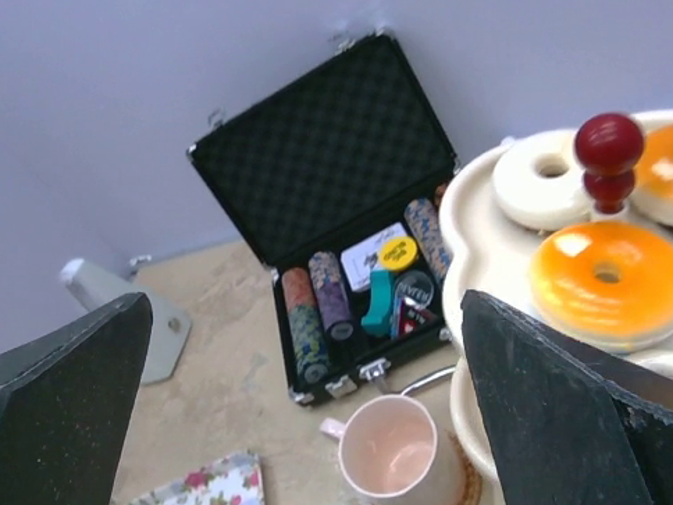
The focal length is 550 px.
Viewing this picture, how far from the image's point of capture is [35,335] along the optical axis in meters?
0.880

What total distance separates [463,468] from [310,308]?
10.54 inches

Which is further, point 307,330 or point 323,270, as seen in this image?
point 323,270

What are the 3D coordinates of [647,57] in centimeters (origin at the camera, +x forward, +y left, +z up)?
(63.6, -35.6, 22.4)

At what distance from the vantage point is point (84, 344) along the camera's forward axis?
106 millimetres

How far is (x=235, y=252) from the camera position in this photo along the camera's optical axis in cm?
91.3

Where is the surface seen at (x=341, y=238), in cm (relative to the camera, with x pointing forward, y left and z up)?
(74.5, -0.6, 1.9)

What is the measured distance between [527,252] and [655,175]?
7.3 cm

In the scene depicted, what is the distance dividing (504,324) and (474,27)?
60.2 cm

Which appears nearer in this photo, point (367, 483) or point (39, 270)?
point (367, 483)

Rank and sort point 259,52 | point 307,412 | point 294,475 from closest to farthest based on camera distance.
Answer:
point 294,475, point 307,412, point 259,52

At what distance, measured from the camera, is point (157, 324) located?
783 mm

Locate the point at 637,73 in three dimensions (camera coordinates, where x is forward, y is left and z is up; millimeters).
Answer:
(650, -352, 211)

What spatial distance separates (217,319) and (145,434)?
0.189 metres

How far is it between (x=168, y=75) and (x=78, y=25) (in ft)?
0.440

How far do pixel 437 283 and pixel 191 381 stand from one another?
0.372 metres

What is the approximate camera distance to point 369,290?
2.243 ft

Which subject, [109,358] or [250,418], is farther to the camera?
[250,418]

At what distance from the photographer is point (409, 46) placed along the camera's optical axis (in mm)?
669

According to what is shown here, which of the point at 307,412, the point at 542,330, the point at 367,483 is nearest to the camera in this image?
the point at 542,330

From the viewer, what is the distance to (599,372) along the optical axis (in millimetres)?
91

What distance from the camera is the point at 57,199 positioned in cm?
97.1

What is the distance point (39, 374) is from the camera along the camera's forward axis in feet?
0.289
